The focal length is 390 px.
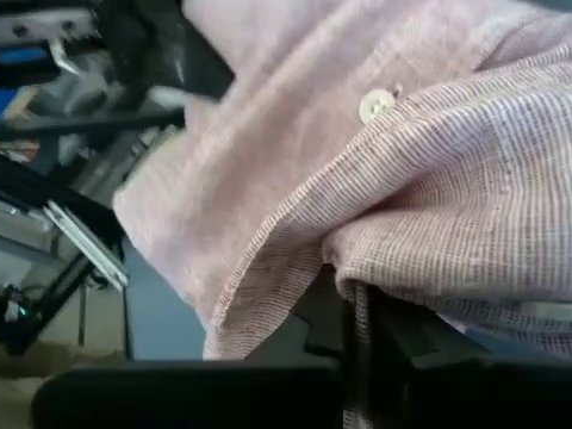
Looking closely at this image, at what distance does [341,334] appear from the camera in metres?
0.066

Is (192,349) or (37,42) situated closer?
(37,42)

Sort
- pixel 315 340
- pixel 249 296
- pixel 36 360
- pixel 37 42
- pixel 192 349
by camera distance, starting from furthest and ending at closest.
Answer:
pixel 36 360 → pixel 192 349 → pixel 37 42 → pixel 249 296 → pixel 315 340

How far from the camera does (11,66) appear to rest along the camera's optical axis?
194 millimetres

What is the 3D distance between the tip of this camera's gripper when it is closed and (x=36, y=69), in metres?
0.193

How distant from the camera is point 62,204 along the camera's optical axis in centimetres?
53.5

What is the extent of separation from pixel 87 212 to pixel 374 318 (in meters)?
0.560

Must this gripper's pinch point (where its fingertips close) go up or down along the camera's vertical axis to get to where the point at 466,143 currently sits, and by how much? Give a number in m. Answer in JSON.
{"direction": "up", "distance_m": 0.034}

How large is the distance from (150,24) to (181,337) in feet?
0.917

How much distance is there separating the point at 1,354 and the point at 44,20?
604mm

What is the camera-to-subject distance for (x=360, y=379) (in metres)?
0.082

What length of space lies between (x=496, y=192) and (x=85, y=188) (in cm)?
57.4

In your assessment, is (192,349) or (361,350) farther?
(192,349)

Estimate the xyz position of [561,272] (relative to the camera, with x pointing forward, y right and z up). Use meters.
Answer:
(0.070, 0.052, -0.011)

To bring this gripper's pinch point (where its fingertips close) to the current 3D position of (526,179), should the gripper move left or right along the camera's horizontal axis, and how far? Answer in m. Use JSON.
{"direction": "right", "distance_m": 0.033}

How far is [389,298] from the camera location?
0.080 meters

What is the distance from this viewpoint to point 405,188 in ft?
0.289

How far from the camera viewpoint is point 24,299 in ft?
2.091

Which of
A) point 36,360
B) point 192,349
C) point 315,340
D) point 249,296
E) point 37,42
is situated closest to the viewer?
point 315,340

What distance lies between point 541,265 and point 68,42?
230 millimetres

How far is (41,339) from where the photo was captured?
62.4 cm

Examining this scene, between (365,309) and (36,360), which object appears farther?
(36,360)

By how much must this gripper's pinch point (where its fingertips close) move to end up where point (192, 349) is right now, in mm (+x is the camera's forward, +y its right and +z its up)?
(249, -102, -105)

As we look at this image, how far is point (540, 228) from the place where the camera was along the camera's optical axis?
0.234 feet

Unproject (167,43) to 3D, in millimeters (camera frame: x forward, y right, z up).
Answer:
(213, -64, 93)

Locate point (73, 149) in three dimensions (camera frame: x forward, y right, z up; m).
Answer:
(0.531, -0.283, 0.087)

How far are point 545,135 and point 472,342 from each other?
4.6cm
